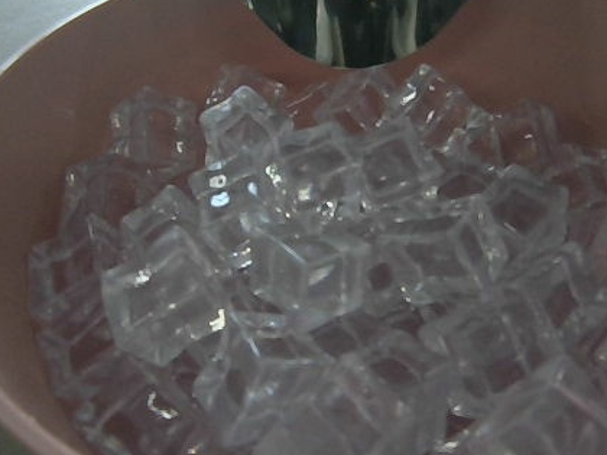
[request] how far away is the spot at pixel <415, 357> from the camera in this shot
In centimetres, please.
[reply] 16.2 centimetres
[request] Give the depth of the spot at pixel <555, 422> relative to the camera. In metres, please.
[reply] 0.138 metres
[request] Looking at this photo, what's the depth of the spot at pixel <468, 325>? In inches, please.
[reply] 6.6 inches
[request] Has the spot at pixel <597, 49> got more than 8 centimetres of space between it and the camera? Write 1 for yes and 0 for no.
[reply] 1
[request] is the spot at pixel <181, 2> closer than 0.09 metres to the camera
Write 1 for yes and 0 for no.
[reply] 0
